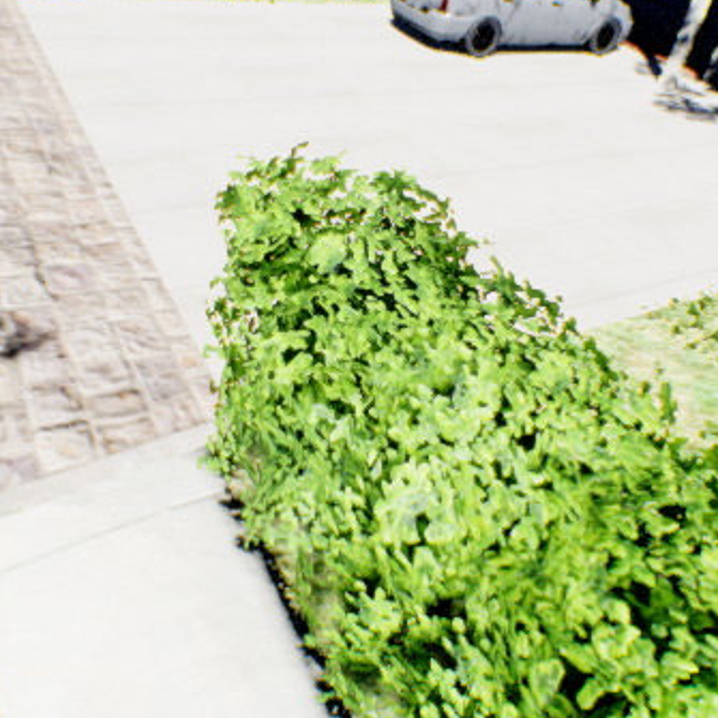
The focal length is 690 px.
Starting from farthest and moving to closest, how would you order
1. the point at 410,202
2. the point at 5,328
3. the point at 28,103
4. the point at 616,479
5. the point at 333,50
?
the point at 333,50
the point at 28,103
the point at 5,328
the point at 410,202
the point at 616,479

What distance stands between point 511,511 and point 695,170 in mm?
8740

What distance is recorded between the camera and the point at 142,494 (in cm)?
390

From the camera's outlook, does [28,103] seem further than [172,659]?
Yes

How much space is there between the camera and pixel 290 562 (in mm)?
3718

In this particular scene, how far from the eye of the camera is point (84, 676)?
124 inches

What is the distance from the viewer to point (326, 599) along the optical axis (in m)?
3.59

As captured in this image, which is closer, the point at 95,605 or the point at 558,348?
the point at 558,348

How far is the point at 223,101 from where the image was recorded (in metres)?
8.52

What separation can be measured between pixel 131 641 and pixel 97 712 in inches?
12.3

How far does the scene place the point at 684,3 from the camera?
1377 cm

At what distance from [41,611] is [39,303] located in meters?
2.50

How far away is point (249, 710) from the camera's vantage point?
3149 millimetres

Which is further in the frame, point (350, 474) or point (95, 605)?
point (95, 605)

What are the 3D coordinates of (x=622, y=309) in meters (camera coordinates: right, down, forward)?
(2.38, -0.47, 6.18)

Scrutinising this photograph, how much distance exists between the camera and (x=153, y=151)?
720 cm

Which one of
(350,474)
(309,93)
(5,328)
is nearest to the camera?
(350,474)

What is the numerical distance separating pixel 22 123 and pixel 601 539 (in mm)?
7479

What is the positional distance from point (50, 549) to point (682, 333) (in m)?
5.22

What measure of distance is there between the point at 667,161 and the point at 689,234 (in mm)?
2154

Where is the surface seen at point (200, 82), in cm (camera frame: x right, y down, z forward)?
(-213, -373, 891)

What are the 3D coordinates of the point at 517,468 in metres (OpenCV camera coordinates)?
(0.49, 0.33, 2.15)

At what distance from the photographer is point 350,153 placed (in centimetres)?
789
